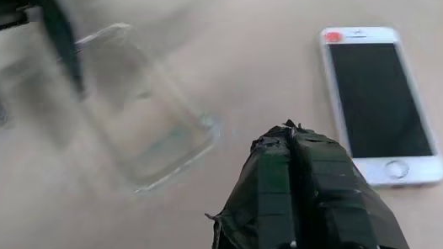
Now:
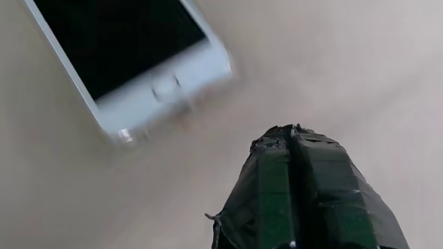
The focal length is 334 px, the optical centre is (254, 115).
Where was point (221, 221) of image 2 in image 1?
on the gripper
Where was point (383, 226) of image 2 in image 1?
on the gripper
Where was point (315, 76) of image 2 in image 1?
hidden
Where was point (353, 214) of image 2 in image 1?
on the gripper
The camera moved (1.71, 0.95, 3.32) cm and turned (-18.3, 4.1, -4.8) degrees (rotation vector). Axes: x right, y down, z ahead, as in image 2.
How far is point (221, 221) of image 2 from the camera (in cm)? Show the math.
Same point in image 1: it moves with the camera, so can't triangulate
Estimated depth ≈ 6.4 cm
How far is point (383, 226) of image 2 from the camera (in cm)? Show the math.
Same point in image 1: it moves with the camera, so can't triangulate
Estimated depth ≈ 6.0 cm
